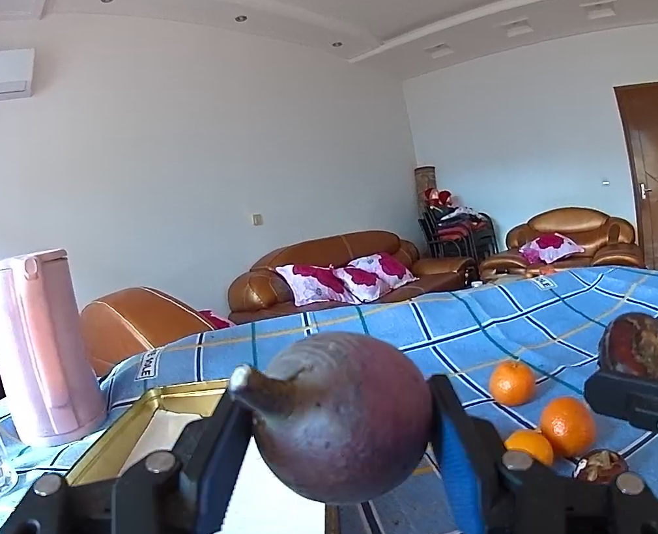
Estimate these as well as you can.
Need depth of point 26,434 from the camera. Depth: 0.35 meters.
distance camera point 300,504 Roughly 0.24 meters.
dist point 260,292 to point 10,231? Just about 1.74 meters.
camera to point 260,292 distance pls 2.71 meters or so.
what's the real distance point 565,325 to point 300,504 I'd say 0.43 meters.
